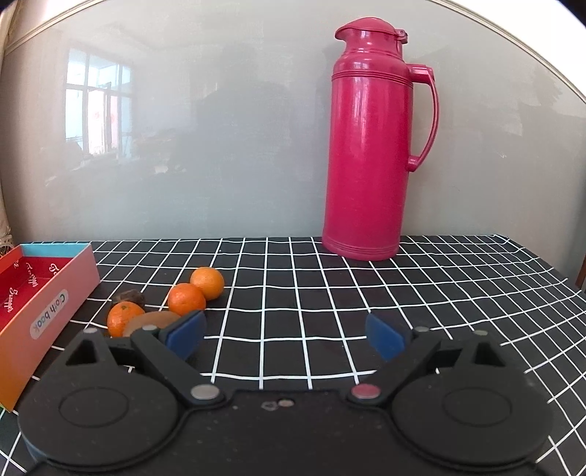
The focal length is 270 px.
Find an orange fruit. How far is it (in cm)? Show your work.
Pixel: (206, 278)
Edges: (196, 268), (220, 294)
Apparent size = sqrt((220 - 196)^2 + (294 - 268)^2) = 35 px
Actual size: about 3.9 cm
Depth = focal length * actual size / apparent size = 270 * 3.9 / 35 = 30.1 cm
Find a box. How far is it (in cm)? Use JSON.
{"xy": [59, 281], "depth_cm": 21.9}
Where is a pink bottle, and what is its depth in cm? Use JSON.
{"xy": [371, 159], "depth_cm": 36.3}
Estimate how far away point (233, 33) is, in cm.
36.3
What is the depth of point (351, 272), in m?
0.37
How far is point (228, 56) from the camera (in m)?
0.38
